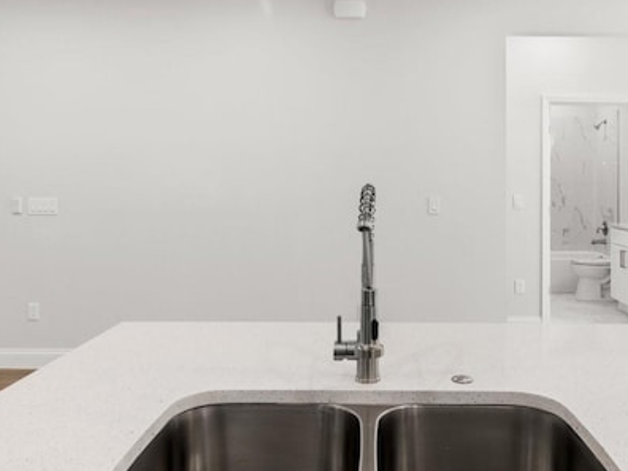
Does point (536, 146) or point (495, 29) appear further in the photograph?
point (536, 146)

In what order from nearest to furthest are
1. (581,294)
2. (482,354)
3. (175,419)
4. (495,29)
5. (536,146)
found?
1. (175,419)
2. (482,354)
3. (495,29)
4. (536,146)
5. (581,294)

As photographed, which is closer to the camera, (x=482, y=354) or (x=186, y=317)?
(x=482, y=354)

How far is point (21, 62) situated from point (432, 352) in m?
3.75

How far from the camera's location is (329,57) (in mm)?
3887

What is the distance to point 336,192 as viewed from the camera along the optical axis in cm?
396

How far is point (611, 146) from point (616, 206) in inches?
26.2

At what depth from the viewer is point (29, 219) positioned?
417 centimetres

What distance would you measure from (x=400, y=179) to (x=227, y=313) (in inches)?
56.3

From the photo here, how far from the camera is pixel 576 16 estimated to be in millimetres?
3709

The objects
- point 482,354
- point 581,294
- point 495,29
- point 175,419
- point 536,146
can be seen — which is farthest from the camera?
point 581,294

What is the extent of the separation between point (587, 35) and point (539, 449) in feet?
11.0

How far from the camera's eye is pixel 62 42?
13.3 ft

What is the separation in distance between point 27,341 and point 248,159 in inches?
74.9

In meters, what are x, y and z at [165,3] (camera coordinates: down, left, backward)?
(-1.52, 0.97, -3.97)

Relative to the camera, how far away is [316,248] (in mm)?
3996

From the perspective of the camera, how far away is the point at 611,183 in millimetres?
6417

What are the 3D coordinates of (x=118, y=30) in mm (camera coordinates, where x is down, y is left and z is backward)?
(-1344, 1276, -4008)

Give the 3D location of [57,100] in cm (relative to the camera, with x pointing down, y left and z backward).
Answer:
(-89, 167, -409)

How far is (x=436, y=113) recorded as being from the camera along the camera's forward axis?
3.84 metres

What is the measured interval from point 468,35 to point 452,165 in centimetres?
85

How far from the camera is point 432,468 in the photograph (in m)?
1.15

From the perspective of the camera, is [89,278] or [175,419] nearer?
[175,419]
